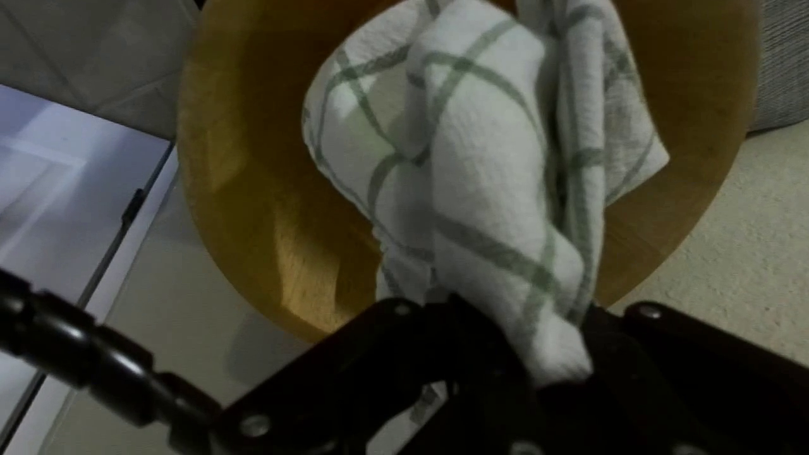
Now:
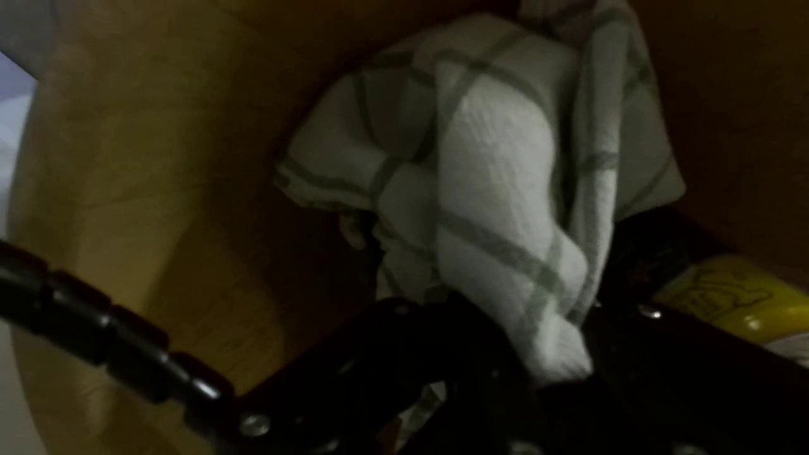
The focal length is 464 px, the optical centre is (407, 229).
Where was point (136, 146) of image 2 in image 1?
[218, 139]
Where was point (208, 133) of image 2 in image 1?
[241, 119]
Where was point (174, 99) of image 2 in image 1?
[225, 112]
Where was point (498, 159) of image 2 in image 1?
moved
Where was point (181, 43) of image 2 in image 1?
[220, 89]
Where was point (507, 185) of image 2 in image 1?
moved
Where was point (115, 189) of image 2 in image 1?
[217, 160]
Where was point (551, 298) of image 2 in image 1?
moved
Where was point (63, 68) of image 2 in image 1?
[185, 119]
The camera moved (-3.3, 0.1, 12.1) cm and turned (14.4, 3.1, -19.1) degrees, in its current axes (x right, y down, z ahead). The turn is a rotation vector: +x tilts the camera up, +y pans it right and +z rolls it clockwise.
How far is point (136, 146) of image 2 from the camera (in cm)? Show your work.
In image 1: (218, 139)
Lens distortion: small
With the camera's turn undone = (218, 139) rotated by (-14.4, -3.1, 19.1) degrees = (216, 194)
Disparity in x = 216 - 136 = 80 px
Pixels from centre = 216 - 407 = -191 px
Depth = (focal length * move right - pixels from centre * move ahead) / disparity = (464 * (-3.3) - (-191) * 12.1) / 80 = (-1531.2 - (-2311.1)) / 80 = 779.9 / 80 = 9.7 cm
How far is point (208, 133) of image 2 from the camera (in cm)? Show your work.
In image 1: (241, 119)
Lens distortion: small
With the camera's turn undone = (241, 119) rotated by (-14.4, -3.1, 19.1) degrees = (245, 184)
Disparity in y = 184 - 133 = 51 px
Pixels from centre = 184 - 229 = -45 px
Depth = (focal length * move down - pixels from centre * move ahead) / disparity = (464 * 0.1 - (-45) * 12.1) / 51 = (46.4 - (-544.5)) / 51 = 590.9 / 51 = 11.6 cm
